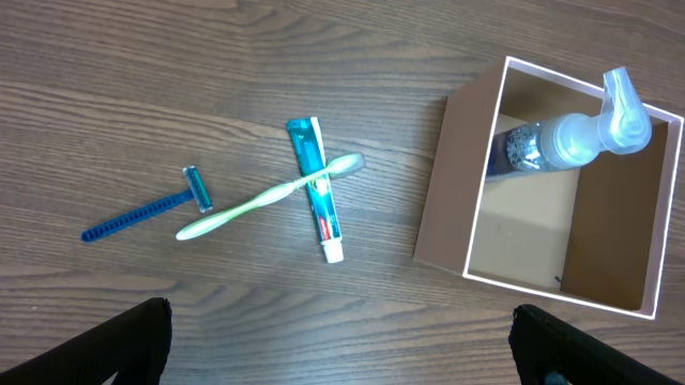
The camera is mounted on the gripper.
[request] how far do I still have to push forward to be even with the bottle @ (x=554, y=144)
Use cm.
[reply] 18 cm.
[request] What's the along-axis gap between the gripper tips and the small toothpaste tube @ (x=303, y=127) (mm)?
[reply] 271 mm.
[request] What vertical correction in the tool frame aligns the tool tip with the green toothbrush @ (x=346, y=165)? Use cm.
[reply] Down by 5 cm.
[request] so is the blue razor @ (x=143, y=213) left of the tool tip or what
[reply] Yes.
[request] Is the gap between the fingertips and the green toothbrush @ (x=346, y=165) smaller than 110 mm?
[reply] No.
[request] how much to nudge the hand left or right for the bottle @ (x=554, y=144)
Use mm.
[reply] Right by 159 mm.
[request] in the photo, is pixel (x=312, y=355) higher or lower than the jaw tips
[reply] Lower.
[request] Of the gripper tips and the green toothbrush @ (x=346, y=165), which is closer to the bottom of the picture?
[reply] The gripper tips.
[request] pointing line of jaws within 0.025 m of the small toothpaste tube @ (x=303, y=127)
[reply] No.
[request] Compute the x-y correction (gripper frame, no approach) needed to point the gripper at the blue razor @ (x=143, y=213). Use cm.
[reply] Left by 18 cm / down by 8 cm.
